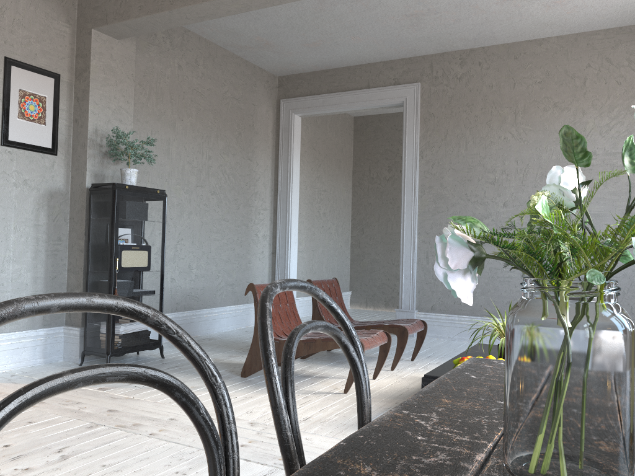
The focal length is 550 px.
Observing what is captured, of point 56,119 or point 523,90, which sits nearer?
point 56,119

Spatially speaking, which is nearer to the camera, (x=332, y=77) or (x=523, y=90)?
(x=523, y=90)

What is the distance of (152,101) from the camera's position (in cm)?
544

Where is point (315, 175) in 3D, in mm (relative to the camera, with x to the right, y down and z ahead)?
(-393, -954, 8327)

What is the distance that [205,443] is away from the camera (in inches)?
27.9

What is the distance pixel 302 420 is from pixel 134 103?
141 inches

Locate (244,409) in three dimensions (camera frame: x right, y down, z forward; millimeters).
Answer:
(-588, 1037, 3322)

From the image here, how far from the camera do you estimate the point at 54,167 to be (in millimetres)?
4515

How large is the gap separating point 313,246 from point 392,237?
1.49 m

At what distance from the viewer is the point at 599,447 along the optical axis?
0.54 metres

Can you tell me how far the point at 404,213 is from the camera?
6467mm

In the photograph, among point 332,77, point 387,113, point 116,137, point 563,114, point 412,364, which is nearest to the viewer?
point 116,137

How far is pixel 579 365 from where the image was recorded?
21.3 inches

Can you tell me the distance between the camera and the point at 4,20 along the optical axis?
13.5ft

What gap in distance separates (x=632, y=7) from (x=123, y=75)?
469 centimetres

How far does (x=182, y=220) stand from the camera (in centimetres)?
583

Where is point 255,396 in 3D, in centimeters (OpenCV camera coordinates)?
(-57, 104, 362)

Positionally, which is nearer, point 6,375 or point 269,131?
point 6,375

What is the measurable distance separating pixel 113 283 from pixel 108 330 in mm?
367

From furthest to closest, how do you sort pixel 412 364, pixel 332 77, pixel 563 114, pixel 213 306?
pixel 332 77 > pixel 213 306 > pixel 563 114 > pixel 412 364

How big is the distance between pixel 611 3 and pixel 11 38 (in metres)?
5.09

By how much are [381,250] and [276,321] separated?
5117 millimetres

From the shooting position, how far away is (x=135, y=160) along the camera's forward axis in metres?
4.76
